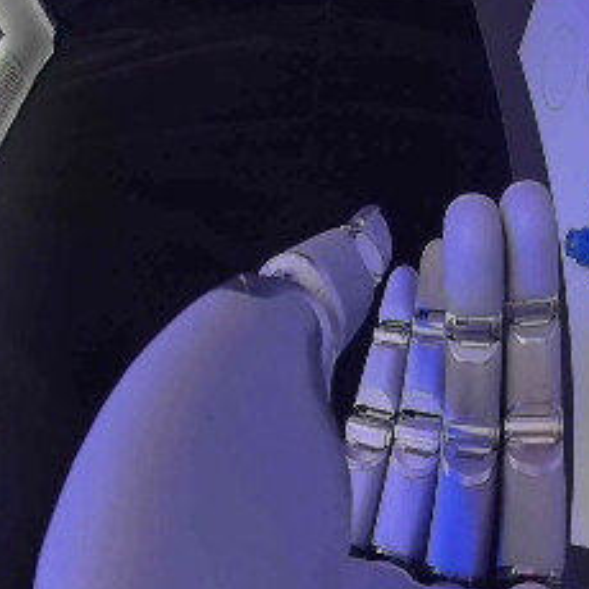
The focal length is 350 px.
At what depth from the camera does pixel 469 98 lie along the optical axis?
2.430 feet

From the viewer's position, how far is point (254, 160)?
78.8cm

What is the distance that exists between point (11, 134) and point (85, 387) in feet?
3.530

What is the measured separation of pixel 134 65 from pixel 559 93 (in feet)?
3.944

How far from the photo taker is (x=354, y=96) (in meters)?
0.794

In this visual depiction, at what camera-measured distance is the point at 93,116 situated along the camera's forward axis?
992 mm

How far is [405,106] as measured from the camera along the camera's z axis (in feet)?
2.496

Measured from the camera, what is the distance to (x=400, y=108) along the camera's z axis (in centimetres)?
76.1

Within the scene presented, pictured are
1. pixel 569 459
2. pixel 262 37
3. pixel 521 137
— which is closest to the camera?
pixel 569 459

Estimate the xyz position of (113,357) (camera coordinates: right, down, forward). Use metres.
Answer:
(-0.400, 0.102, 0.702)

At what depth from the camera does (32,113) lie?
1119 mm

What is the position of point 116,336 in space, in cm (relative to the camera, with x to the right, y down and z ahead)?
(-39.9, 6.7, 71.7)

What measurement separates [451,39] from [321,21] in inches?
14.20

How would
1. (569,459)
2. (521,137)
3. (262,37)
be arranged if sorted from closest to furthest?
(569,459) → (521,137) → (262,37)

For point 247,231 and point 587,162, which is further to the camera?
point 247,231

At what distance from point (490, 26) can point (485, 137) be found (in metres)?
0.386

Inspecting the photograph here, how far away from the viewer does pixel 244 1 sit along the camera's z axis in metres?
0.993

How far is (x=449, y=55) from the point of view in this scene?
0.790 m

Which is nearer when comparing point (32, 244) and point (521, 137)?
point (521, 137)

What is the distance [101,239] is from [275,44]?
628mm

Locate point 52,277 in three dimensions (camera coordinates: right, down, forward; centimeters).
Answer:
(-65.2, -5.3, 81.0)

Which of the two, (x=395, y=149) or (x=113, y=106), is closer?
(x=395, y=149)

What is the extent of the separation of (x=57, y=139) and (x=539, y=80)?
1.304 metres
